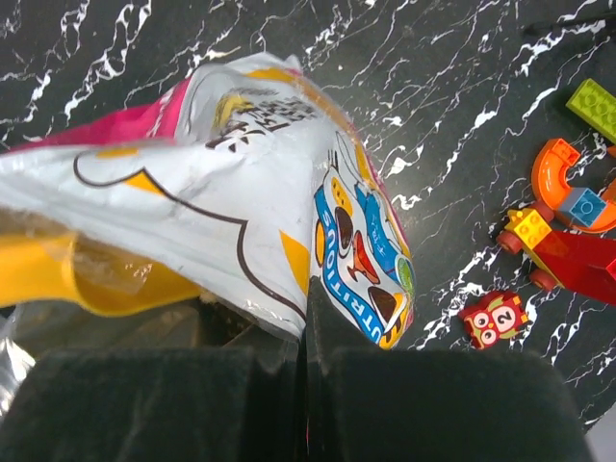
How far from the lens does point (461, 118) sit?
1.366ft

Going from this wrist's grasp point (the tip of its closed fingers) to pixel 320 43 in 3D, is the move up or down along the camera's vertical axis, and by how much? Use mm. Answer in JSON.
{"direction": "up", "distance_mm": 220}

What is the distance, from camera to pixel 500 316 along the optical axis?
43.4 cm

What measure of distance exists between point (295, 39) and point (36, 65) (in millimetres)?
263

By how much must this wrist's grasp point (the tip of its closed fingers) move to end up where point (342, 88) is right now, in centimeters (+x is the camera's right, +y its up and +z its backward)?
(3.7, 17.6, -25.3)

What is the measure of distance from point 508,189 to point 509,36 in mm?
167

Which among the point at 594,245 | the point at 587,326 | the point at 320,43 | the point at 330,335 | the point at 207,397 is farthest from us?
the point at 587,326

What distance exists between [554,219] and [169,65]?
1.528 ft

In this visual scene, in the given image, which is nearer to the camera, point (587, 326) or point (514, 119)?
point (514, 119)

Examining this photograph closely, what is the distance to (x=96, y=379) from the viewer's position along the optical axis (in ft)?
0.104

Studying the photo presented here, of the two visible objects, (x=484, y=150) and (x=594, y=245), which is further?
(x=484, y=150)

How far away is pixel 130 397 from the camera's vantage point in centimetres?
3.1

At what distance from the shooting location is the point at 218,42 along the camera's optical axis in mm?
386

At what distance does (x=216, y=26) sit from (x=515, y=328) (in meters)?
0.470

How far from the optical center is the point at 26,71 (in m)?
0.376

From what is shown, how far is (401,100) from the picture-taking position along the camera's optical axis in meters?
0.409

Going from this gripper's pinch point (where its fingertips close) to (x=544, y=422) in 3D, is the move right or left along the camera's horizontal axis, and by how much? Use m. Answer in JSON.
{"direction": "right", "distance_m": 0.020}

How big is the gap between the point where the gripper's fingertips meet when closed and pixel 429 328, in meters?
0.347

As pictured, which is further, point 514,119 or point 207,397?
point 514,119

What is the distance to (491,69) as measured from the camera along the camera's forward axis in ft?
1.349

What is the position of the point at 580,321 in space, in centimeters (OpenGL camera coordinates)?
(33.9, -10.8, -46.4)

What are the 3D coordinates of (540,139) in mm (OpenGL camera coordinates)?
(265, 109, -427)

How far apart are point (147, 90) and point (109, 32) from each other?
67 millimetres

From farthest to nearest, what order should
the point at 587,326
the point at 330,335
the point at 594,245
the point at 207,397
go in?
the point at 587,326, the point at 594,245, the point at 330,335, the point at 207,397

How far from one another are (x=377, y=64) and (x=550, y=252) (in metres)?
0.271

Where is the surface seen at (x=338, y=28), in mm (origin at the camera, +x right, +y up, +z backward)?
(31, 216, -393)

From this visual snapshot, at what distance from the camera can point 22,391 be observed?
0.101ft
